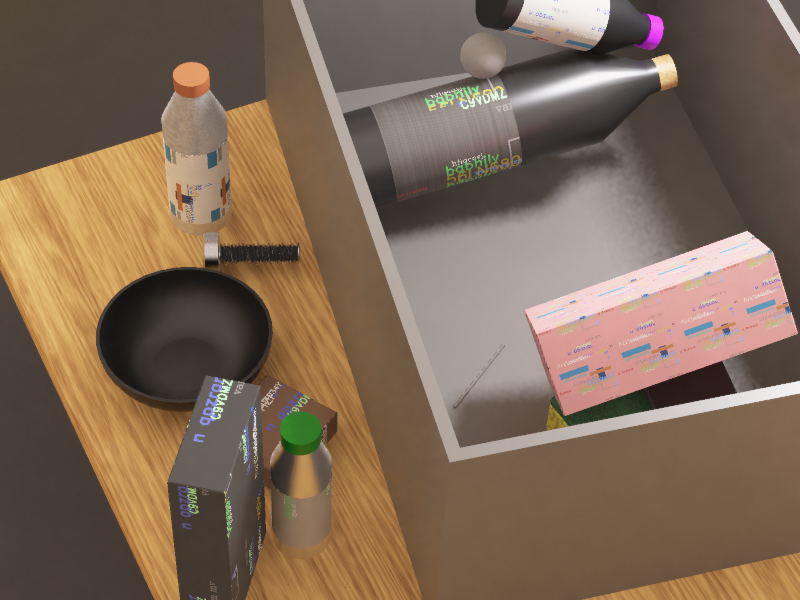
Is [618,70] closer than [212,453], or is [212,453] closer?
[212,453]

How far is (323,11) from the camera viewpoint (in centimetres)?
163.4

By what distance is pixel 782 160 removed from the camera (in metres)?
1.518

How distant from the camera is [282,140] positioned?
165.2cm

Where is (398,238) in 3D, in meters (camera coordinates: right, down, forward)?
(-0.001, -0.055, 1.595)

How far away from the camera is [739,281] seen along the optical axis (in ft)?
4.483

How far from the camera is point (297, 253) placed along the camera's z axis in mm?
1550

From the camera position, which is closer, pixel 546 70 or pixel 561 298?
pixel 561 298

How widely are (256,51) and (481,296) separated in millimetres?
1690

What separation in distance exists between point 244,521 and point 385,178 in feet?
1.229

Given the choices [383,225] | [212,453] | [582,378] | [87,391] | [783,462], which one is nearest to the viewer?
[212,453]

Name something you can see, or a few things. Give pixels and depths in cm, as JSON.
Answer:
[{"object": "ball", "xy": [483, 55], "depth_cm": 152.4}, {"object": "bottle", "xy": [301, 488], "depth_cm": 130.3}]

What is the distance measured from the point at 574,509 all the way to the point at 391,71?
601 millimetres

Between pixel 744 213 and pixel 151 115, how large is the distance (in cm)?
161.7

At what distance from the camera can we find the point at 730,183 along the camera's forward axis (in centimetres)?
163.8

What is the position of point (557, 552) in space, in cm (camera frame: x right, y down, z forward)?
(11.5, 18.4, 129.7)

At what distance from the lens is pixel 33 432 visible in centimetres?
259.5

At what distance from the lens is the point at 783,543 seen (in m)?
1.378
